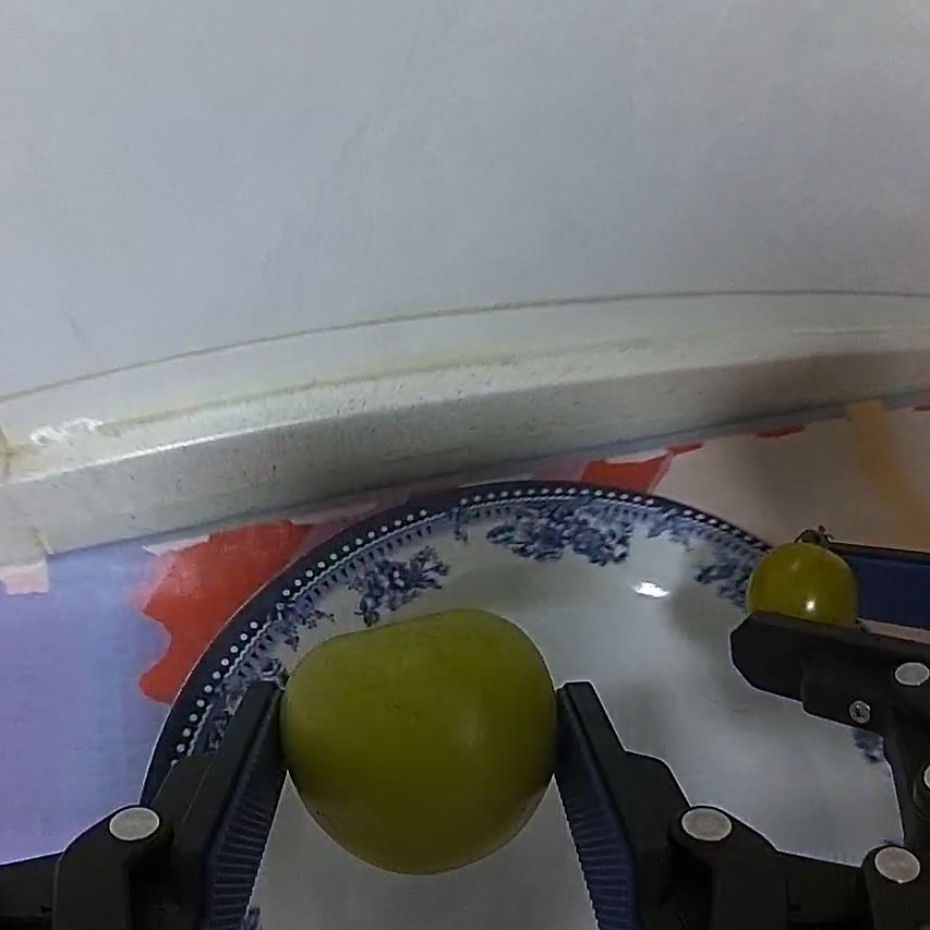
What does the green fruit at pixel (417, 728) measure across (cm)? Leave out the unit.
4
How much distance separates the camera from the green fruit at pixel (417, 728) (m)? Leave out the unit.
0.09
